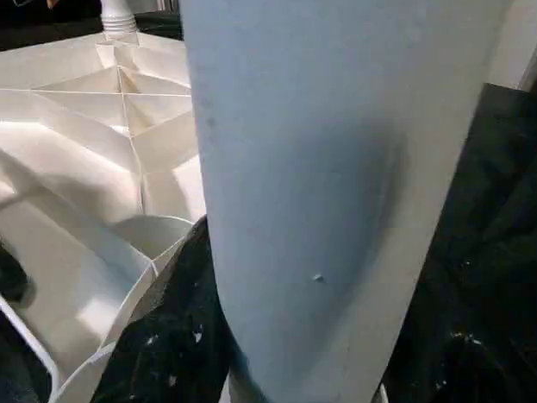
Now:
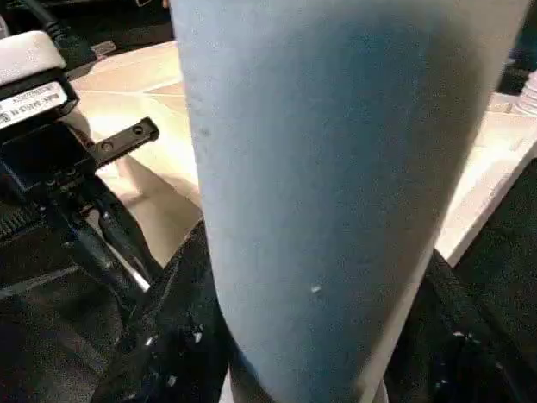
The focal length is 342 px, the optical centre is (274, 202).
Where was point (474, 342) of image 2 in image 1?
on the gripper
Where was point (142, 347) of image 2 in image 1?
on the gripper
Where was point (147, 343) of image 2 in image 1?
on the gripper
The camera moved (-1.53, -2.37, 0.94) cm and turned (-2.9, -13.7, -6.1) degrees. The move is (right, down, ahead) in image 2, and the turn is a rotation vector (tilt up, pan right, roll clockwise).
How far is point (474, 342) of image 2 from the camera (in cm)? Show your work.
Match in image 1: it moves with the camera, so can't triangulate
Depth ≈ 6.1 cm
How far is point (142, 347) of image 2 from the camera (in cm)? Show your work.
Match in image 1: it moves with the camera, so can't triangulate
Depth ≈ 5.9 cm
